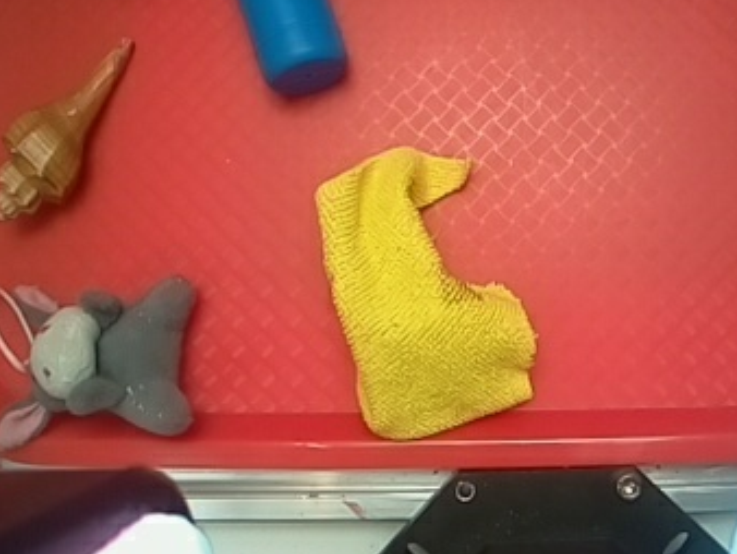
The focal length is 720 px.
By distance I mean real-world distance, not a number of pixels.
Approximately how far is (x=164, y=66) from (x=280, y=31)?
0.06 meters

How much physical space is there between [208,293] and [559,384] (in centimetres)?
14.7

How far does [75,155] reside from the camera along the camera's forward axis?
0.974ft

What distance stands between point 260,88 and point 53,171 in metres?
0.09

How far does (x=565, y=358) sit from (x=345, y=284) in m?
0.10

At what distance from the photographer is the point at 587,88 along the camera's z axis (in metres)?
0.28

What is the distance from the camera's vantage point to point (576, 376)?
0.28m

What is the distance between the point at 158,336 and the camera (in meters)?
0.28

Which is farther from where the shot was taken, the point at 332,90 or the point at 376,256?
the point at 332,90

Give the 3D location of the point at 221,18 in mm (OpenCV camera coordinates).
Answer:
(-63, -109, 306)

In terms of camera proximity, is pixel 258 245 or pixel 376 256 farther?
pixel 258 245

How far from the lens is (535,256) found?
0.29 m

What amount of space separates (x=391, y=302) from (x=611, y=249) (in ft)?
0.32

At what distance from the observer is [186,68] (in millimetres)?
307

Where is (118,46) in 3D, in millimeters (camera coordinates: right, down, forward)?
(-105, -96, 307)

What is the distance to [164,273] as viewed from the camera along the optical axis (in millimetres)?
305

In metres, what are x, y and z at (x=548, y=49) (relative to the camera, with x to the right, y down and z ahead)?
(0.073, -0.094, 0.288)

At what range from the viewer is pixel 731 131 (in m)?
0.28

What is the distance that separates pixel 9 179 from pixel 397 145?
0.15 m

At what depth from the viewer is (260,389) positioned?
298 mm
